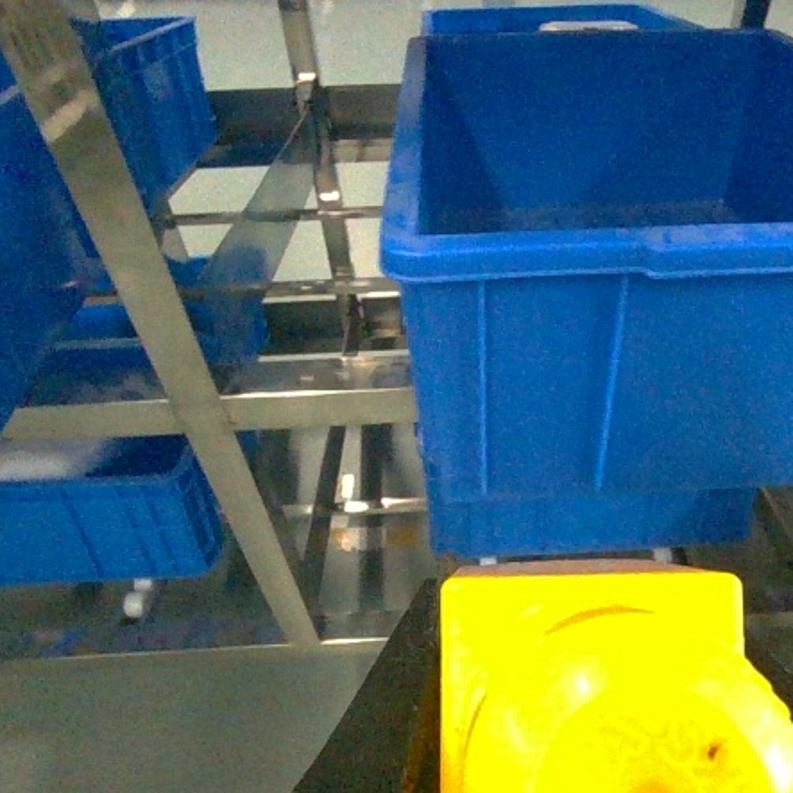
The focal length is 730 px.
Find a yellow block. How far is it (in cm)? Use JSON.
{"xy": [613, 745], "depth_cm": 6.3}
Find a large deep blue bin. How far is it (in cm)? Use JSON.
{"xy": [711, 269], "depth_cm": 30.4}
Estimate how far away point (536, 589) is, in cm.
7.4
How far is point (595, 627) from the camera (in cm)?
6.9
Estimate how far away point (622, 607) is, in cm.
7.2
